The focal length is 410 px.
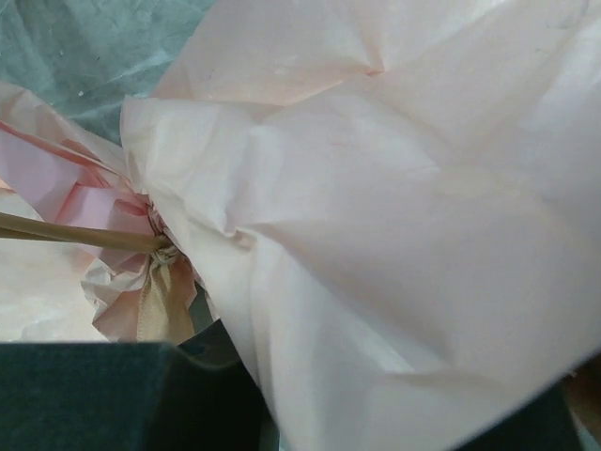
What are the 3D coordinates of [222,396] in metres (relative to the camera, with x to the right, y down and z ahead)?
(-0.009, 0.019, 0.046)

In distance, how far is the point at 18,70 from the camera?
205 millimetres

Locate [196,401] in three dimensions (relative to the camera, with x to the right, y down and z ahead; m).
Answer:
(-0.010, 0.018, 0.041)

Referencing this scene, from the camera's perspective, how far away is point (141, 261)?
5.29 inches

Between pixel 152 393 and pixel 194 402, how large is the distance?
0.034 feet

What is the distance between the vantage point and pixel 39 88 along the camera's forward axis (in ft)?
0.658

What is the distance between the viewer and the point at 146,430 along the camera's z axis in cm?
3.0

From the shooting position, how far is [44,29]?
0.643 feet

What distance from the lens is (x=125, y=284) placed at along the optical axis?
134mm

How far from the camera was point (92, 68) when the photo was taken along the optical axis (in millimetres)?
186

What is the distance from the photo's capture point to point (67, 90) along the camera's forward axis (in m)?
0.194

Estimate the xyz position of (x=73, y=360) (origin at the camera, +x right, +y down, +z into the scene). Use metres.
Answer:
(-0.018, 0.011, 0.033)

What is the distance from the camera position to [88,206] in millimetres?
122
